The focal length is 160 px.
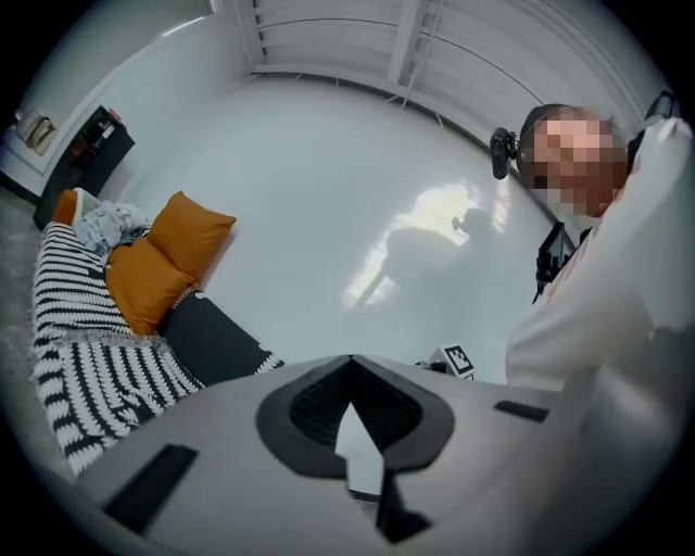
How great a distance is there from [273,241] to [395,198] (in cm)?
65.8

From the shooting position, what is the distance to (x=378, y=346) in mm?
657

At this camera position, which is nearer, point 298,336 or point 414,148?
point 298,336

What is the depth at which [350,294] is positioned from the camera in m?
0.69

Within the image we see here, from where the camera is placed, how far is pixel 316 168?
808 millimetres

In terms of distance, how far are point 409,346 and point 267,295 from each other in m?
0.66

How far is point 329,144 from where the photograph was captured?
0.85m

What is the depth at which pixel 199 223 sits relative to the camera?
1.890 feet

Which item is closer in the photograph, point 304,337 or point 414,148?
point 304,337

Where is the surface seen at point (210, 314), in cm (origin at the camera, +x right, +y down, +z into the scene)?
(-59.9, 17.1, 58.4)

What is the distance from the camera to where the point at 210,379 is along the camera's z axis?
462 mm

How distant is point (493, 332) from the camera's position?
70.5 centimetres

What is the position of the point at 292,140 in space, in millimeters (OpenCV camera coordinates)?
(-350, -869, 849)

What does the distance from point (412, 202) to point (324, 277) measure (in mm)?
611

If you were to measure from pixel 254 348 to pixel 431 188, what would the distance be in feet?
4.00

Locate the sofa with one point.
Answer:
[109, 325]

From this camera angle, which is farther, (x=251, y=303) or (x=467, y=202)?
(x=467, y=202)

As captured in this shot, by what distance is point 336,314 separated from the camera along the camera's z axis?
0.67 metres
